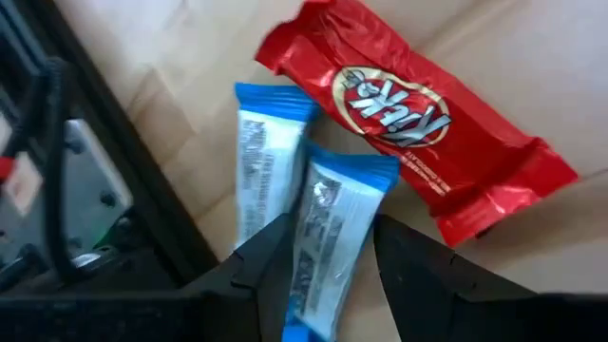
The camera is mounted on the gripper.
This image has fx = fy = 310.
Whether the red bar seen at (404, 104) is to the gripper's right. yes
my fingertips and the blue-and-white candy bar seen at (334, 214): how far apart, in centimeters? roughly 1.1 centimeters
